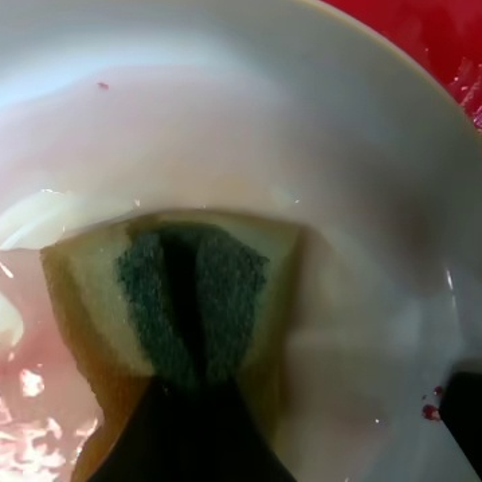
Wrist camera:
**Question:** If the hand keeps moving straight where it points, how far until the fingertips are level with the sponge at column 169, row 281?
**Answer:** 1.6 centimetres.

